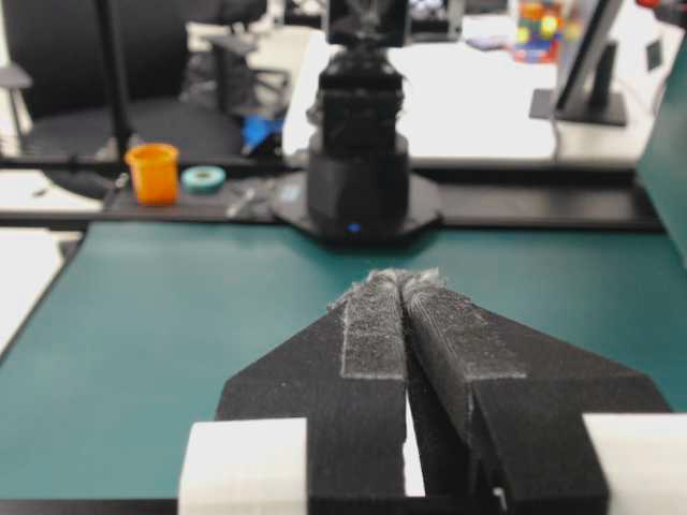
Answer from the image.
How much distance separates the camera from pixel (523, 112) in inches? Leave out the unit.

49.9

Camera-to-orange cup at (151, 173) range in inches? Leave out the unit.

33.0

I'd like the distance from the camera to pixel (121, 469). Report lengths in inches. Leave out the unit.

19.7

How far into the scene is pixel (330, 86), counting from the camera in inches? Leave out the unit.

28.2

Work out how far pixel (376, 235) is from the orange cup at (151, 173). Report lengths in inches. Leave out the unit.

11.2

